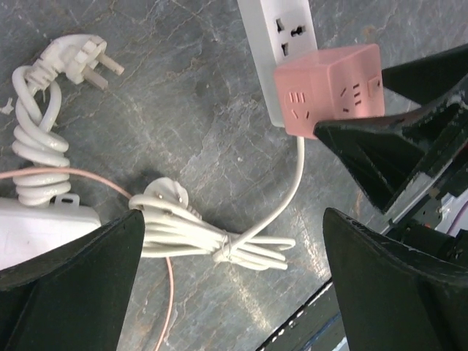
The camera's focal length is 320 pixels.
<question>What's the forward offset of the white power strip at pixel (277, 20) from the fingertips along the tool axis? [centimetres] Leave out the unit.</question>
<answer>17.9</answer>
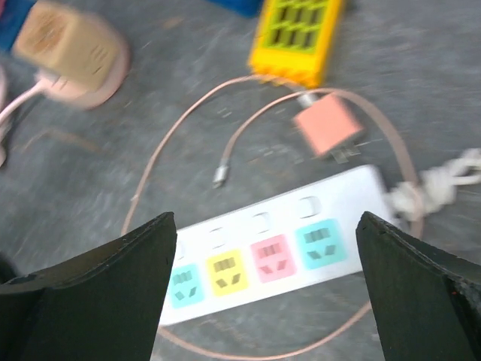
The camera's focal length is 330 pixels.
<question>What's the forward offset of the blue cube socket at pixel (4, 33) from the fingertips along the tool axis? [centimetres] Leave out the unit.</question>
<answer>21.5</answer>
